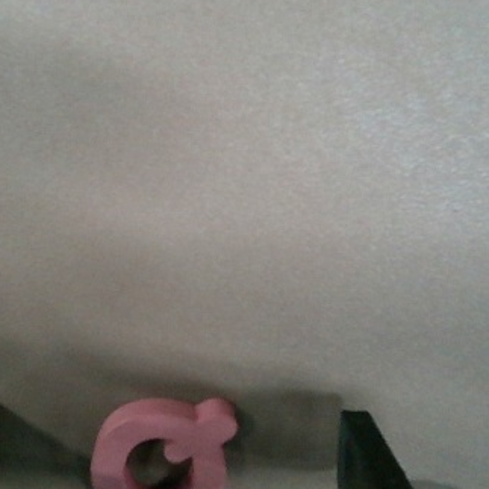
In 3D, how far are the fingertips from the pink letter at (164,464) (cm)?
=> 1.5 cm
